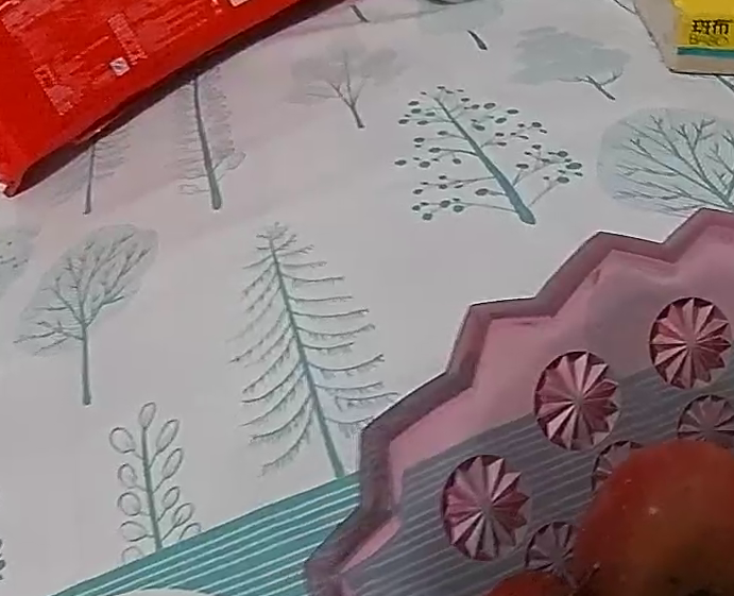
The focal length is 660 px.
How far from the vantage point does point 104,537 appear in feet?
0.817

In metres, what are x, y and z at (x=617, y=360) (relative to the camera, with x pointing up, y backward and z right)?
(-0.017, -0.187, 0.075)

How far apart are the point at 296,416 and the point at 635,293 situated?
140 millimetres

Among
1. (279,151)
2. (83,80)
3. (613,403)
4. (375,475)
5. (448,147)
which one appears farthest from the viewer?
(83,80)

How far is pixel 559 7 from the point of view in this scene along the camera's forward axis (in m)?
0.424

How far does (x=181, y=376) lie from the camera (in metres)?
0.289

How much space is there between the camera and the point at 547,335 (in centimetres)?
18.2

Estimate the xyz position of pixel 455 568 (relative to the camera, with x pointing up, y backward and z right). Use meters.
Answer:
(-0.071, -0.161, 0.023)

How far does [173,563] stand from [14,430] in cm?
13.6

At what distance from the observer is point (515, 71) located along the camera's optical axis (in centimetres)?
37.6

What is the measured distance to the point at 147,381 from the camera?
0.294 meters

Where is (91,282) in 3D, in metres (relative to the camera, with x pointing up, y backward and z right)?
(0.017, -0.353, -0.157)

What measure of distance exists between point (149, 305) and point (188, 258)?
3.2 centimetres

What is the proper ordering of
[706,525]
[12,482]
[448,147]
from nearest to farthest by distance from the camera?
1. [706,525]
2. [12,482]
3. [448,147]

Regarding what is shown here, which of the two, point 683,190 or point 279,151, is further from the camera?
point 279,151

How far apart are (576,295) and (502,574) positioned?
8.3 centimetres

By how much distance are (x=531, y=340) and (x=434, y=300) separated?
10.0 centimetres

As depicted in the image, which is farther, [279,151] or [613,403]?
[279,151]

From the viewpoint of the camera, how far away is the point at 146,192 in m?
0.391

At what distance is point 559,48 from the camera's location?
1.269 ft

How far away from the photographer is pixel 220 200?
1.190 ft

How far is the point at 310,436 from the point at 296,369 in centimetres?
3.3

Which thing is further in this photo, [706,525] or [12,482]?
[12,482]
